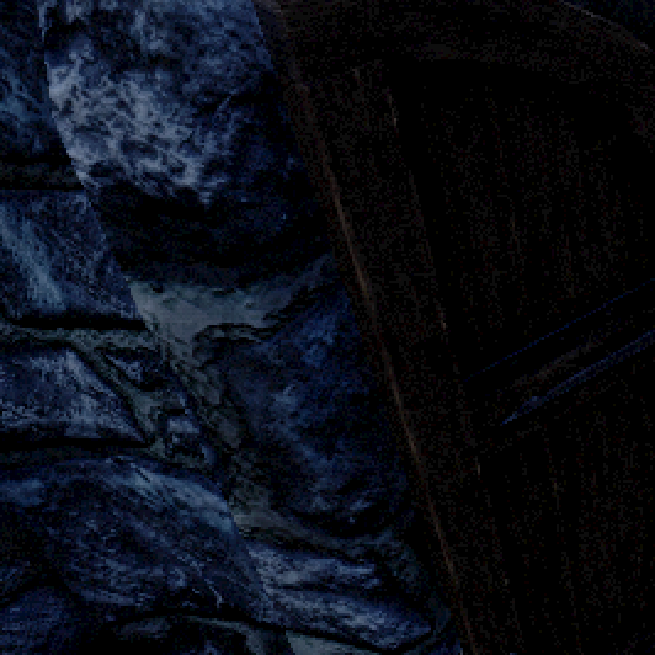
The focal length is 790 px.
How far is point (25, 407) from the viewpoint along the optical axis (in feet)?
8.06

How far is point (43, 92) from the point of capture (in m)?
1.69

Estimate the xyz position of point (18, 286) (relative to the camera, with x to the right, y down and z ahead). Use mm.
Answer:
(-735, -90, 2129)

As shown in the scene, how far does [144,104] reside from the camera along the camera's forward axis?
125 centimetres

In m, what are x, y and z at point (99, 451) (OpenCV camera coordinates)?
(-0.65, 0.38, 2.48)

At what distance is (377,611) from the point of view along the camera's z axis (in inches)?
74.0

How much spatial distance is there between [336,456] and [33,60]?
949 millimetres

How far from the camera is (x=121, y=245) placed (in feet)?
4.79

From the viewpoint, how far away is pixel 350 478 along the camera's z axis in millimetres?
1663

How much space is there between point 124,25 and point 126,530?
190cm

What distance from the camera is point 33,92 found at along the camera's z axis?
170 centimetres

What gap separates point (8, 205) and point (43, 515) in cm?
118

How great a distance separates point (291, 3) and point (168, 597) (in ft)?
7.82

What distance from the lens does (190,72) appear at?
1229 millimetres

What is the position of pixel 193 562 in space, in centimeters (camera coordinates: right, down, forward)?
(-42, 79, 268)

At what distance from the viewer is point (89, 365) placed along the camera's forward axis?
87.1 inches
